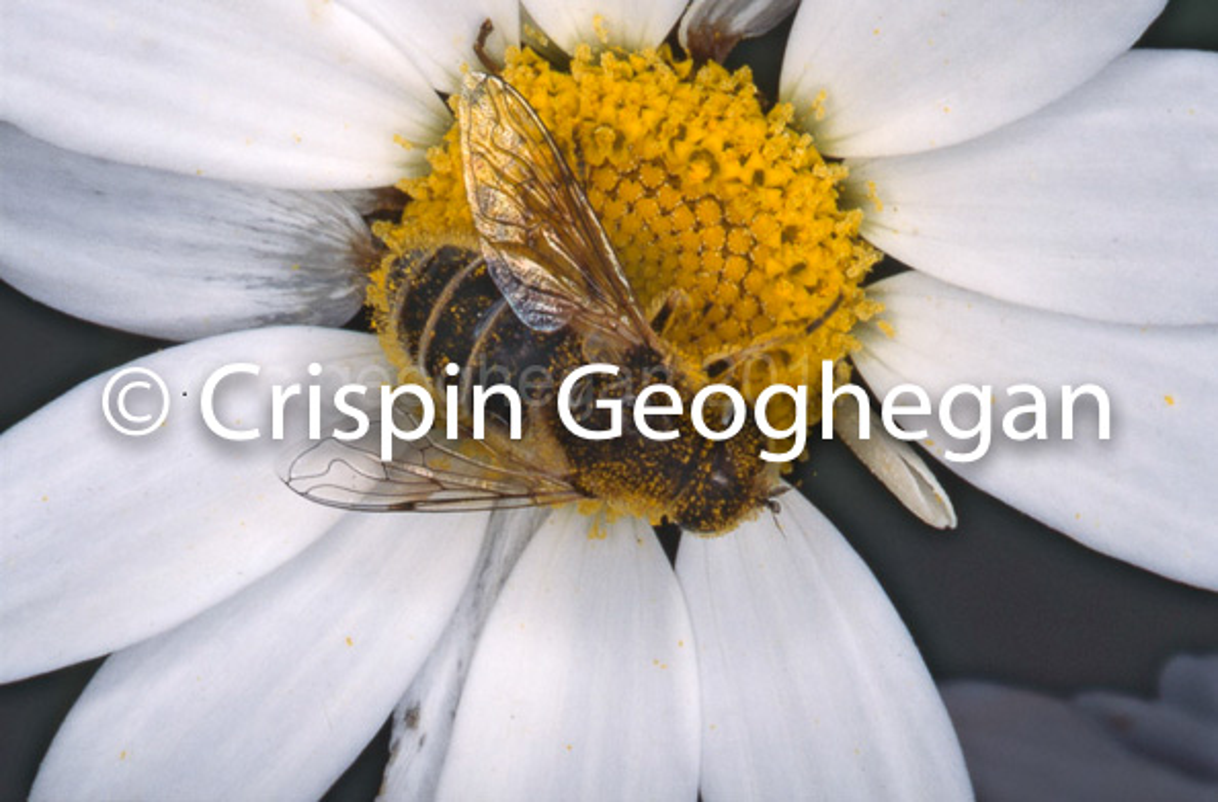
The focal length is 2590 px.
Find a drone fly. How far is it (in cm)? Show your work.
Pixel: (532, 329)
Opposite edges: (466, 78), (610, 505)
Span in pixels = sqrt((610 - 466)^2 + (505 - 78)^2) = 451 px
True span: about 1.2 cm
Depth = focal length * true span / span in pixels = 2590 * 1.2 / 451 = 6.9 cm
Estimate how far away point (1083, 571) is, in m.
0.080
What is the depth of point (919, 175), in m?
0.075
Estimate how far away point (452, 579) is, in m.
0.078
